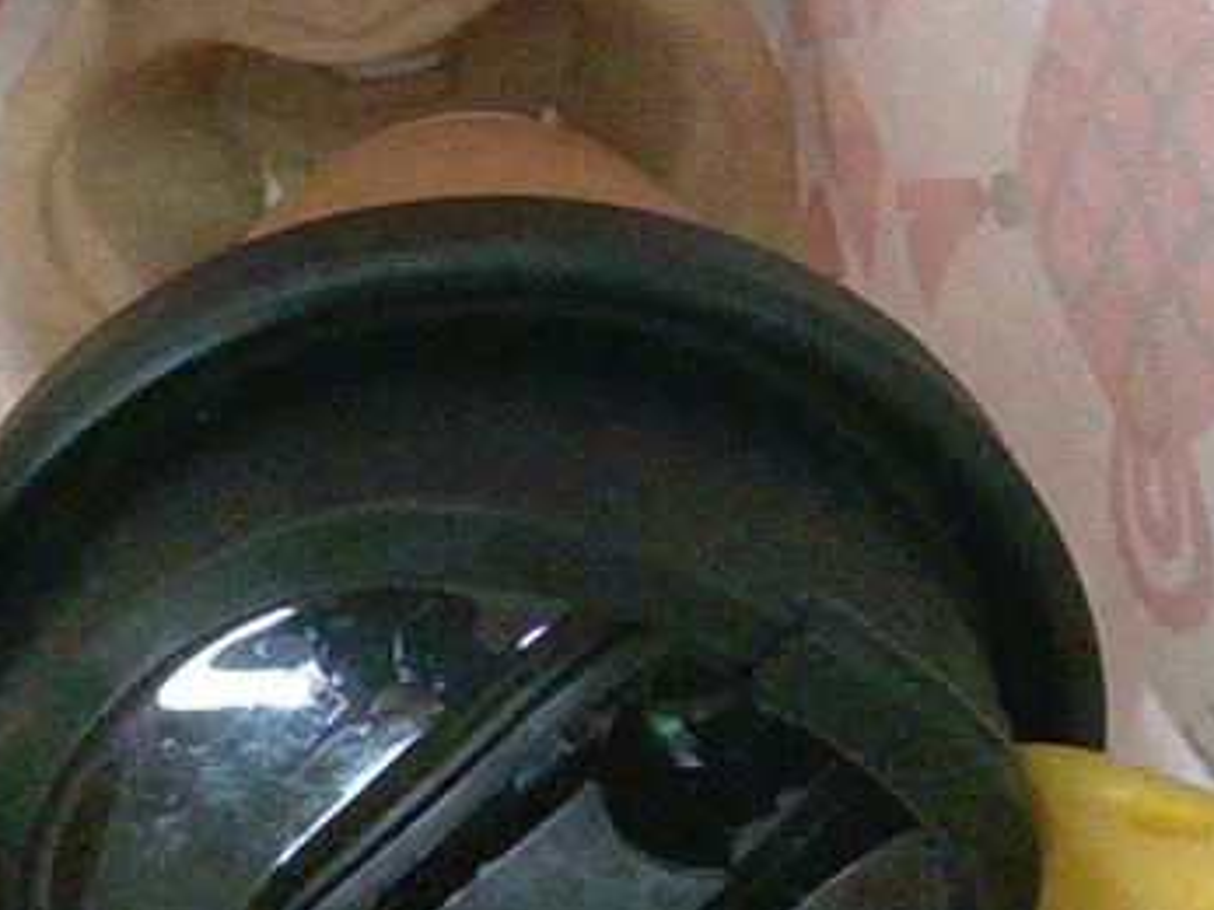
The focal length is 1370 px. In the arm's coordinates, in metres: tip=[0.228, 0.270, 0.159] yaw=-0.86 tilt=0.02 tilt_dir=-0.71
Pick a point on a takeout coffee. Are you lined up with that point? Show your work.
Takeout coffee: at (495, 705)
Where the gripper would land: (492, 837)
Error right in the image ≈ 0.000 m
Error up in the image ≈ 0.021 m
Image right, in the arm's axes = (cos(yaw), sin(yaw)) = (cos(-0.86), sin(-0.86)) = (0.652, -0.758)
Image up, in the arm's axes = (-sin(yaw), cos(yaw)) = (0.758, 0.652)
Move = error right × image right + error up × image up = 0.000 × (0.652, -0.758) + 0.021 × (0.758, 0.652) = (0.016, 0.014) m
New position = tip + move = (0.228, 0.270) + (0.016, 0.014) = (0.244, 0.284) m
Length of the move = √(0.016² + 0.014²) = 0.021 m
Lined up (within 0.02 m)? 0.021 ≥ 0.02, so no
